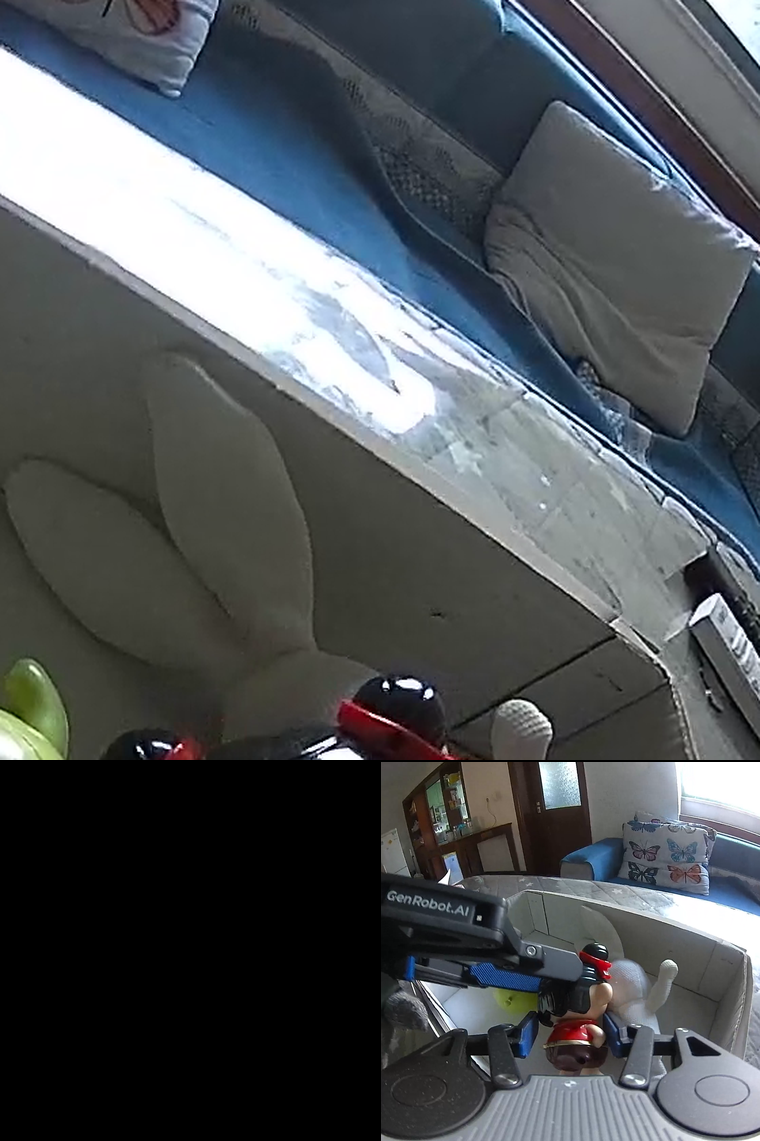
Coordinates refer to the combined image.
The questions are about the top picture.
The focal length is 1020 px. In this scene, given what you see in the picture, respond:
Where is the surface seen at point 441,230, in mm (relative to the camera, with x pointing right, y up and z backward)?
(111, 270, -1794)

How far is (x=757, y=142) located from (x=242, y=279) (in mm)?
2692

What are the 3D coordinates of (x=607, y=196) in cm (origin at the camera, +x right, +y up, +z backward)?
(42.8, 35.7, -186.4)

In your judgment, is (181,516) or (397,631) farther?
(397,631)

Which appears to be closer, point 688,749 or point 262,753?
point 262,753

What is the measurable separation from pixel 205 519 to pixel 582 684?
12.7cm

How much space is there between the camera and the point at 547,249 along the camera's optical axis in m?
1.88

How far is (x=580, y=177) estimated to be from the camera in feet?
6.07

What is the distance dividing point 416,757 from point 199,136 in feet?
4.04

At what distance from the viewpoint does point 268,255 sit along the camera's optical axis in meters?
0.43

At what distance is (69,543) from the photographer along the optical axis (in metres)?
0.21

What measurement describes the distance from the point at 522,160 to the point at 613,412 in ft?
1.63

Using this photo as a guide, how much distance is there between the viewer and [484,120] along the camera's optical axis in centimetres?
183.0

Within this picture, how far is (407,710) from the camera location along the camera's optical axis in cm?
16.1

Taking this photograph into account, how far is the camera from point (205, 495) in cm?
21.2

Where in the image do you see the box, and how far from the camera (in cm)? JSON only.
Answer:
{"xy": [101, 350], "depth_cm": 21.0}

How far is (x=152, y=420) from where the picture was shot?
0.21m

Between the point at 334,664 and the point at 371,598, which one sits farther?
the point at 371,598
